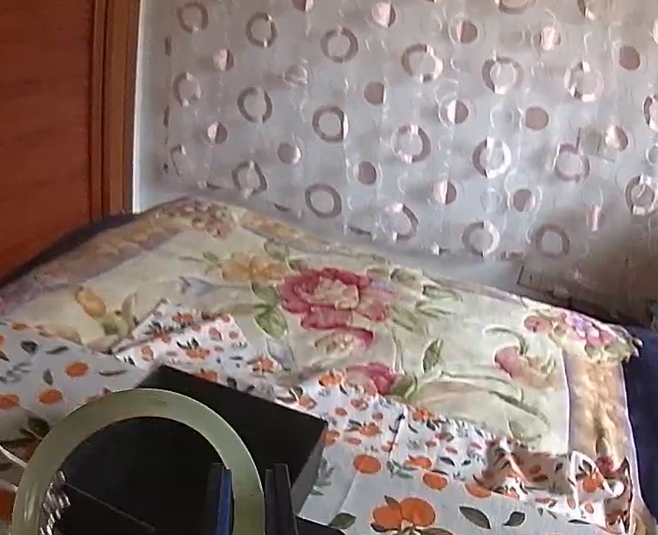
- how much farther is pixel column 606, row 517 compared to pixel column 321, row 428
Reply in plain English.
- Relative to the camera, pixel column 606, row 517 is deeper than pixel column 321, row 428 by 371 mm.
- quick q: pixel column 369, row 346 under 2500 mm from the cam? (Y/N)
- Y
- Which of pixel column 307, row 513 and pixel column 257, row 122 is at the greater distance from the camera? Reply in plain English.
- Of pixel column 307, row 513 and pixel column 257, row 122, the one with the larger depth is pixel column 257, row 122.
